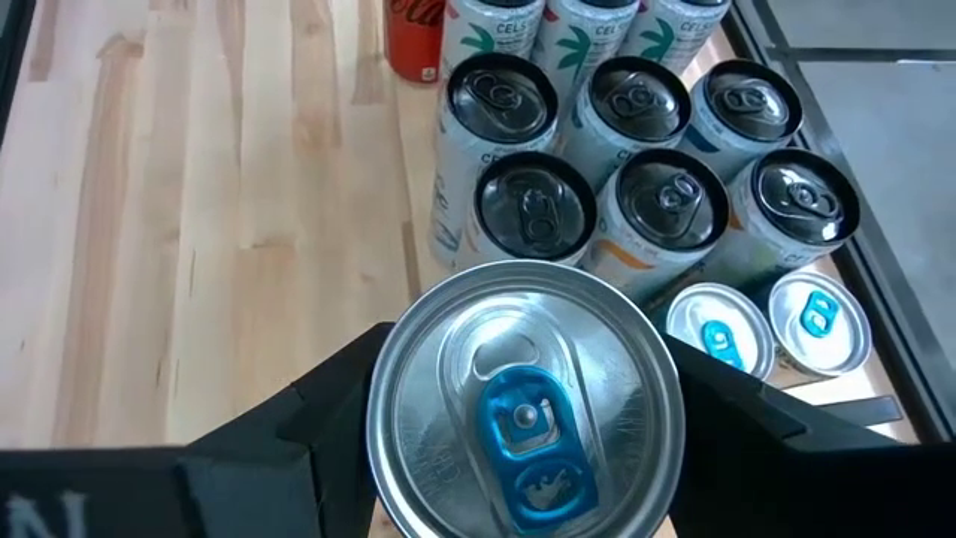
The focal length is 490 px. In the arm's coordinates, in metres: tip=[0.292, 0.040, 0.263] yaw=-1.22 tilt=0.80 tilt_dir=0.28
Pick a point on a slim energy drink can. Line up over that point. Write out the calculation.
Slim energy drink can: pixel (522, 404)
Where the gripper would land: (519, 350)
Error right in the image ~ -0.005 m
Error up in the image ~ -0.017 m
Image right, in the arm's axes = (cos(yaw), sin(yaw)) = (cos(-1.22), sin(-1.22)) = (0.344, -0.939)
Image up, in the arm's axes = (-sin(yaw), cos(yaw)) = (0.939, 0.344)
Move = error right * image right + error up * image up = -0.005 * (0.344, -0.939) + (-0.017) * (0.939, 0.344) = (-0.018, -0.001) m
Target = tip + move = (0.292, 0.040) + (-0.018, -0.001) = (0.274, 0.039) m
Length of the move = sqrt((-0.018)**2 + (-0.001)**2) = 0.018 m
Lined up before the move (within 0.02 m)? 0.018 < 0.02, so yes
